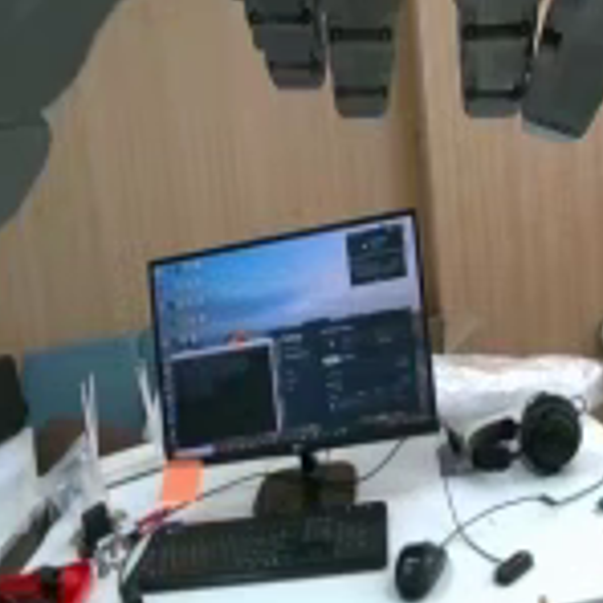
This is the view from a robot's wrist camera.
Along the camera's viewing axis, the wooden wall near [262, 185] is 2.79 metres out.
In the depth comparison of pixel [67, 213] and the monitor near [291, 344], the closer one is the monitor near [291, 344].
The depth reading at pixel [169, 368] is 1.14 metres.
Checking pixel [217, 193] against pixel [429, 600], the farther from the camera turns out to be pixel [217, 193].
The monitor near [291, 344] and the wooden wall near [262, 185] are 1.78 metres apart.
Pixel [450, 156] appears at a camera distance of 2.58 metres.
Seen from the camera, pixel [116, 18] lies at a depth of 2.73 metres.
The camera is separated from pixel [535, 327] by 2.65 metres.
